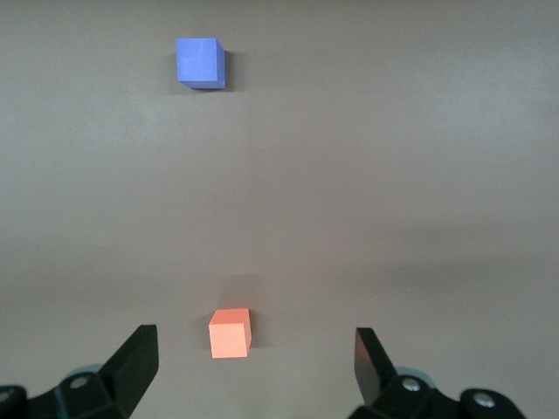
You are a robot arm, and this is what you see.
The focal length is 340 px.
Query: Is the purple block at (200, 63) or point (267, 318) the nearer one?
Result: the purple block at (200, 63)
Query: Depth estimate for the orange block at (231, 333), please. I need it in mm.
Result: 571 millimetres
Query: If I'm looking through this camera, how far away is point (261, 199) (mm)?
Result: 590 millimetres
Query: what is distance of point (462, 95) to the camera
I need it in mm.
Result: 553 millimetres
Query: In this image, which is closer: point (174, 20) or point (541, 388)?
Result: point (174, 20)
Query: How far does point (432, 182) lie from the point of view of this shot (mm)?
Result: 578 millimetres
